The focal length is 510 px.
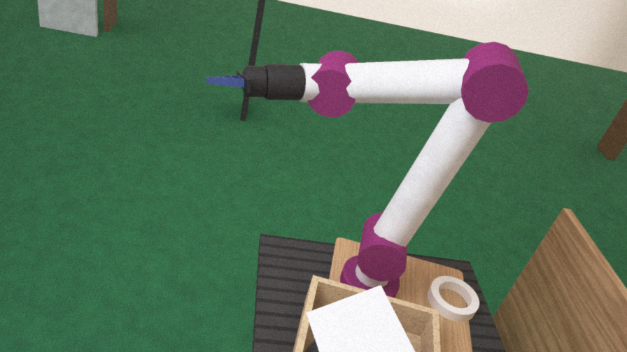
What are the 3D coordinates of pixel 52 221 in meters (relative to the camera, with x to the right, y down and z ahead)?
(-1.071, 0.185, 2.106)

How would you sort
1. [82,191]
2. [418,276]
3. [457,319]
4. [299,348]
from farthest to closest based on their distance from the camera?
[82,191] → [418,276] → [457,319] → [299,348]

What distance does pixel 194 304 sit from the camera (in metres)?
1.925

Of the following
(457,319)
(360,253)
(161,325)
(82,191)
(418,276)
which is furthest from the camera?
(82,191)

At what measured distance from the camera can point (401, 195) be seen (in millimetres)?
971

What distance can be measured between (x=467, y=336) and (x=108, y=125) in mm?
2265

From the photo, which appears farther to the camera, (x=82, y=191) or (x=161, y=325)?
(x=82, y=191)

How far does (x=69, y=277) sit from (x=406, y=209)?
4.789 ft

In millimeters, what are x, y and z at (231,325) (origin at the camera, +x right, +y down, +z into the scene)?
(-300, 550, 1886)

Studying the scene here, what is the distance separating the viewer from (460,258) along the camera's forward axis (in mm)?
2481

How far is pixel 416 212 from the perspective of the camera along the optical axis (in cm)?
96.4

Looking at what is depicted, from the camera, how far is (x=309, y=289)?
993 mm

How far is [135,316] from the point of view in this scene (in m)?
1.826

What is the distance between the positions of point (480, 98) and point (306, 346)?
21.63 inches

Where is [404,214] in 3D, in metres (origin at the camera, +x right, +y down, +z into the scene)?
(0.173, 0.072, 0.972)

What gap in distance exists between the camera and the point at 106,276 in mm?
1938

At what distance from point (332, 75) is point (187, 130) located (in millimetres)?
2045

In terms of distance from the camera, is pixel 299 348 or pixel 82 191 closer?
pixel 299 348

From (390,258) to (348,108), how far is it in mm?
306

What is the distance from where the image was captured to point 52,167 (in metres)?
2.368

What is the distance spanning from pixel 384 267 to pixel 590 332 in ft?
1.494

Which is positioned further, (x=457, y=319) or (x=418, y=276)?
(x=418, y=276)

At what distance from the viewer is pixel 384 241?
3.311ft
